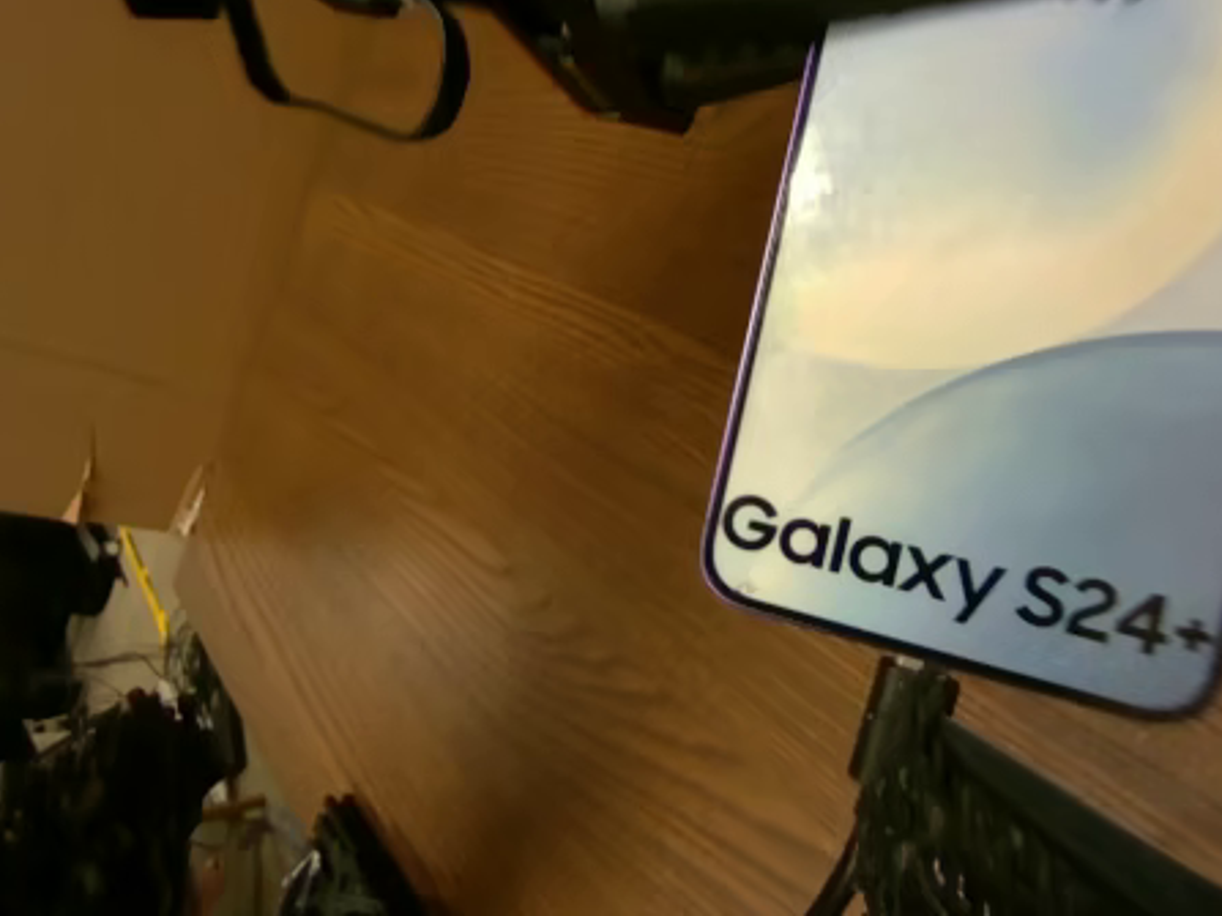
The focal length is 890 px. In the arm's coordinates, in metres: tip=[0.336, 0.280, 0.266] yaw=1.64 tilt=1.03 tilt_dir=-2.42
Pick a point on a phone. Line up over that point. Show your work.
Phone: pixel (1073, 151)
Going straight down, the gripper lands at: (1162, 727)
Error right in the image ≈ 0.049 m (measured in the arm's xy plane; from this camera angle, the point appears left of the landing spot)
Error up in the image ≈ 0.081 m
Image right, in the arm's axes = (cos(yaw), sin(yaw)) = (cos(1.64), sin(1.64)) = (-0.069, 0.998)
Image up, in the arm's axes = (-sin(yaw), cos(yaw)) = (-0.998, -0.069)
Move = error right · image right + error up · image up = 0.049 · (-0.069, 0.998) + 0.081 · (-0.998, -0.069) = (-0.084, 0.043) m
Target = tip + move = (0.336, 0.280) + (-0.084, 0.043) = (0.252, 0.323) m
Distance to move = √((-0.084)² + 0.043²) = 0.094 m
Lined up before the move (within 0.02 m)? 0.094 ≥ 0.02, so no
